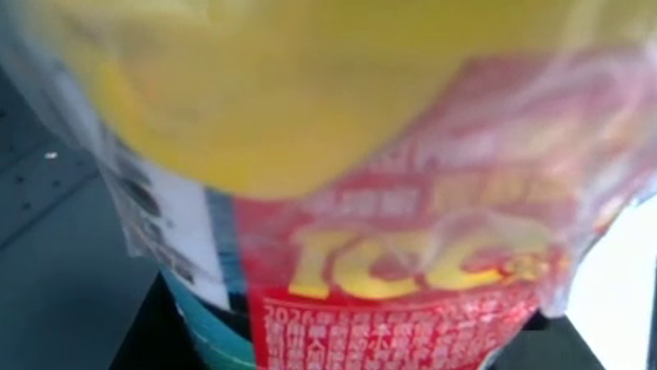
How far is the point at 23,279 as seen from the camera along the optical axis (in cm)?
33.3

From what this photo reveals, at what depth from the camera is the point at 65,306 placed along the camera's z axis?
1.098 feet

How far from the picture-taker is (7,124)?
0.990 ft

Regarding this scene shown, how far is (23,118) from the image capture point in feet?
1.022

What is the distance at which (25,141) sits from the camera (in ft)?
1.050

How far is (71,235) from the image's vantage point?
362 mm

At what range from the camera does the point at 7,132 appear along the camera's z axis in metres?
0.304
